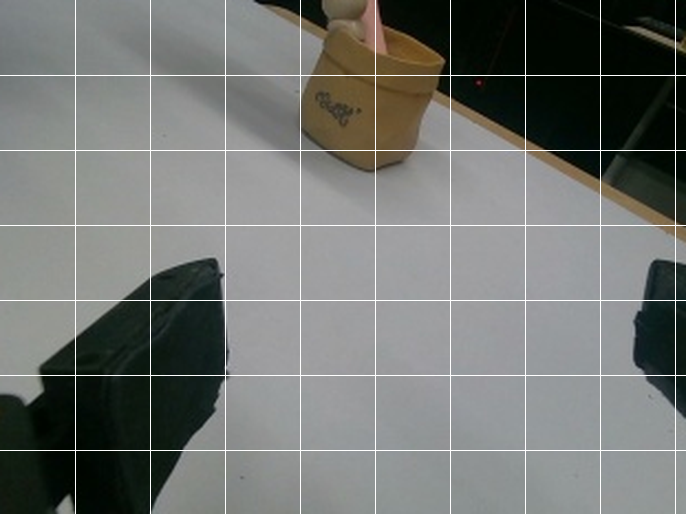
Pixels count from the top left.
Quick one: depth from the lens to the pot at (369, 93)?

The picture puts the pot at (369, 93) at a depth of 29.4 centimetres.

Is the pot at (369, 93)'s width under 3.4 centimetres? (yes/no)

no

